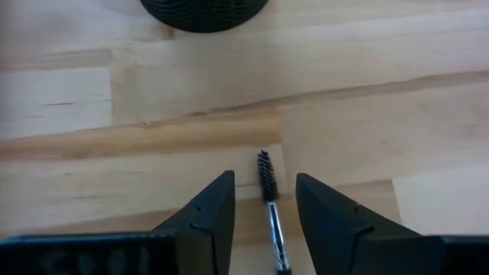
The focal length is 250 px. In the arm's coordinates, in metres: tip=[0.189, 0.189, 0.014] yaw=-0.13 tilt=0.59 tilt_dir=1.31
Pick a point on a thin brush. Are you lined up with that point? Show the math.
Thin brush: pixel (270, 195)
Spot straight below the gripper: (268, 183)
Offset right in the image ≈ 0.002 m
Offset up in the image ≈ -0.006 m
Image right, in the arm's axes = (cos(yaw), sin(yaw)) = (cos(-0.13), sin(-0.13)) = (0.992, -0.130)
Image up, in the arm's axes = (-sin(yaw), cos(yaw)) = (0.130, 0.992)
Move = offset right × image right + offset up × image up = 0.002 × (0.992, -0.130) + (-0.006) × (0.130, 0.992) = (0.001, -0.006) m
Goal = tip + move = (0.189, 0.189) + (0.001, -0.006) = (0.190, 0.183) m
Distance to move = √(0.001² + (-0.006)²) = 0.006 m
Lined up (within 0.02 m)? 0.006 < 0.02, so yes
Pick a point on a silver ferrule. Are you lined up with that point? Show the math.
Silver ferrule: pixel (277, 237)
Spot straight below the gripper: (268, 183)
Offset right in the image ≈ 0.004 m
Offset up in the image ≈ -0.024 m
Image right, in the arm's axes = (cos(yaw), sin(yaw)) = (cos(-0.13), sin(-0.13)) = (0.992, -0.130)
Image up, in the arm's axes = (-sin(yaw), cos(yaw)) = (0.130, 0.992)
Move = offset right × image right + offset up × image up = 0.004 × (0.992, -0.130) + (-0.024) × (0.130, 0.992) = (0.001, -0.024) m
Goal = tip + move = (0.189, 0.189) + (0.001, -0.024) = (0.190, 0.165) m
Distance to move = √(0.001² + (-0.024)²) = 0.024 m
Lined up (within 0.02 m)? 0.024 ≥ 0.02, so no
